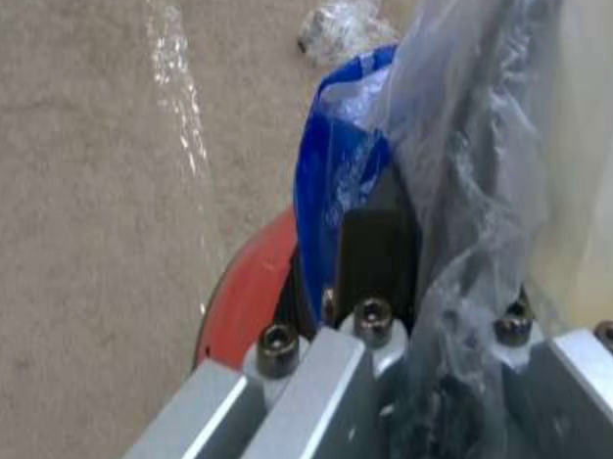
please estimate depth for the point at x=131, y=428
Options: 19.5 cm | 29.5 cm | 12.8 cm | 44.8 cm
44.8 cm
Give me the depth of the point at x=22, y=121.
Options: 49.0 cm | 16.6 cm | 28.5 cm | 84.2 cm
49.0 cm
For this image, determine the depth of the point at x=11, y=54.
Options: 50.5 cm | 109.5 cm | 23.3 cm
50.5 cm
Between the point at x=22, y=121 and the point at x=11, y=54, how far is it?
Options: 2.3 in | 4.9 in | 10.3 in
2.3 in
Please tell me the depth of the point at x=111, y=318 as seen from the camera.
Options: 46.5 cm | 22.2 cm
46.5 cm
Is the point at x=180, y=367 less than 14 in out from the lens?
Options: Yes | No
No
